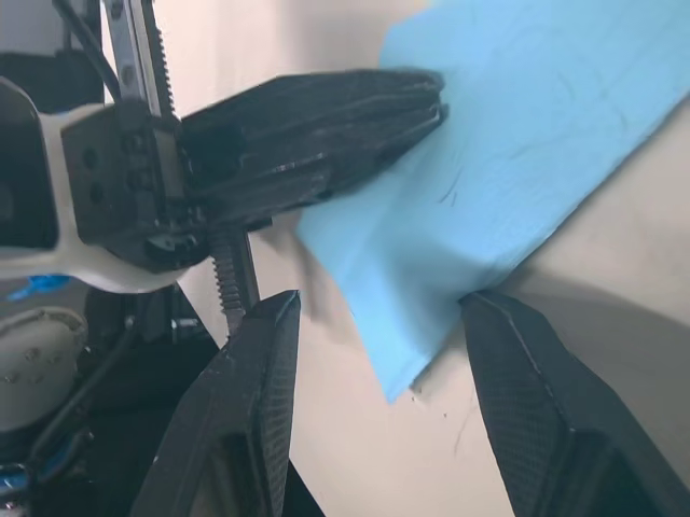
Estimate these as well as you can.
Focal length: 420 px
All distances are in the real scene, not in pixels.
Input: What's the as-the-crow-flies distance from point <50, 210> to point <286, 205>?
Output: 6.0 cm
Input: Pick the farther one: point <245, 380> or point <223, 131>.
Output: point <223, 131>
Input: Which is the closer of the two, point <353, 231> or point <286, 205>?
Output: point <286, 205>
Input: what depth is point <50, 210> at
Output: 10.6 cm
Input: Estimate how far from the lens point <21, 241> is.
Output: 10.0 cm
Input: How long would a straight line from point <447, 383> to point <21, 241> be?
Output: 11.2 cm
Input: please estimate depth for point <447, 383>
Output: 11.1 cm
